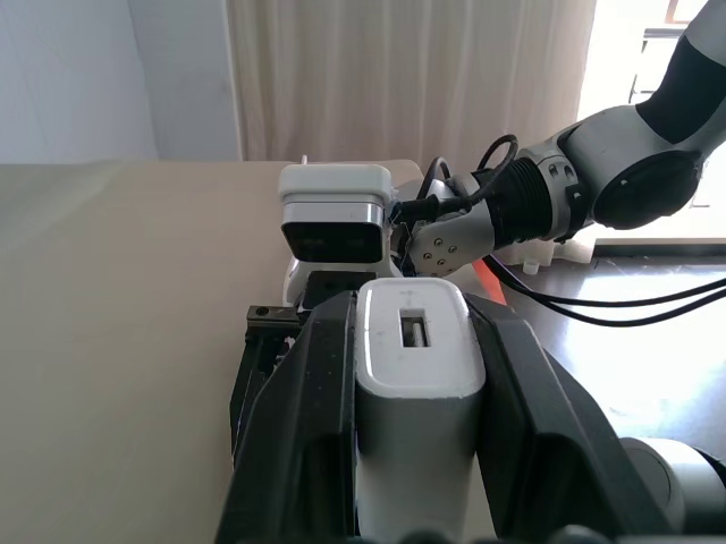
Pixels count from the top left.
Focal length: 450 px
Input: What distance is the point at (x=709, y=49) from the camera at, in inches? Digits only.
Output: 9.4
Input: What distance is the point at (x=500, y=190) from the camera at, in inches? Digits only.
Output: 11.4
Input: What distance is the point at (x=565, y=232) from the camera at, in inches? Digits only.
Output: 11.9
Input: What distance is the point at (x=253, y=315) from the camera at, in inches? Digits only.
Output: 8.8
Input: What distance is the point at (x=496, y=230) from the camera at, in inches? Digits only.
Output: 11.6
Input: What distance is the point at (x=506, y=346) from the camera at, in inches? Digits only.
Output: 2.9
